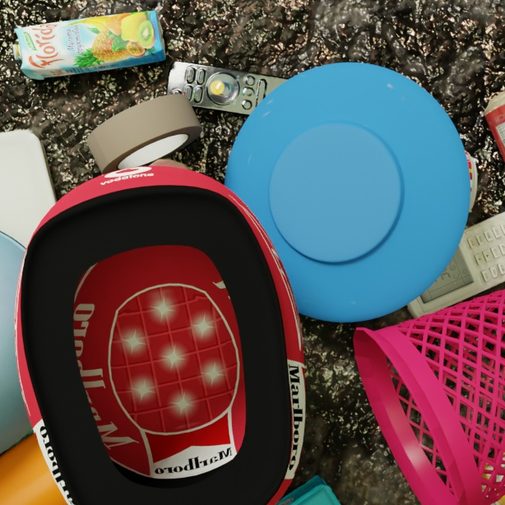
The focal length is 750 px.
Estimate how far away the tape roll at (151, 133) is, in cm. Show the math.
Endpoints: (92, 155), (194, 111)
True size ≈ 9.5 cm
Size in pixels = sqrt((194 - 92)^2 + (155 - 111)^2) = 111 px
Depth = focal length * true size / size in pixels = 750 * 9.5 / 111 = 64.2 cm
